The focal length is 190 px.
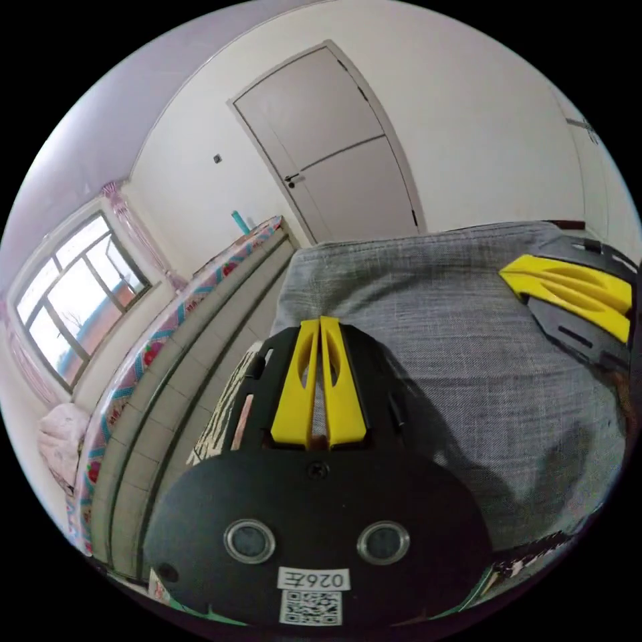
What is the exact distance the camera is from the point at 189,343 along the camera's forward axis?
1.24m

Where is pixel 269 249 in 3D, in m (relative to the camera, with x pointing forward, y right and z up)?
(2.109, -0.641, 0.927)

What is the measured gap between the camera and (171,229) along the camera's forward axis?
2498 mm

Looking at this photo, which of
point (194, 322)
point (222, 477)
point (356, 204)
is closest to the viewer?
point (222, 477)

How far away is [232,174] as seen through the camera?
1.77m

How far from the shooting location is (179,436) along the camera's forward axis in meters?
1.00

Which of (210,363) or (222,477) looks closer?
(222,477)

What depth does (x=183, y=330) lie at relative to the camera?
1198 millimetres

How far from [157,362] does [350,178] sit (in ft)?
7.68

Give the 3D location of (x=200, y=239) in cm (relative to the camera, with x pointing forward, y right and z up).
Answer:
(254.1, -202.5, 145.2)

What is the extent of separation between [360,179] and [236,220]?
1632 mm

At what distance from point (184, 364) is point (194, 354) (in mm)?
108

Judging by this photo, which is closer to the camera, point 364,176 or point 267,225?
point 364,176

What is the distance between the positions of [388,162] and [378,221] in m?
0.65

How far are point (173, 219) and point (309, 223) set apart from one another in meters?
2.55

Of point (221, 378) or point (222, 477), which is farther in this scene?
point (221, 378)

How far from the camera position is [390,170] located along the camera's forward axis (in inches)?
55.11

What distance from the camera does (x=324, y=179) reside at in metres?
1.64

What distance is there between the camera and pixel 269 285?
2.09m

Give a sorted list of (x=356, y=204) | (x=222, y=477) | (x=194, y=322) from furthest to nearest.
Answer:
1. (x=356, y=204)
2. (x=194, y=322)
3. (x=222, y=477)

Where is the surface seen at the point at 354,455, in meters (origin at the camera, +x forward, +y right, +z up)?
(0.050, 0.010, -0.040)

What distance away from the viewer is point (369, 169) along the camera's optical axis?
1.46 meters

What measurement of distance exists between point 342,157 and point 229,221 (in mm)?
1753
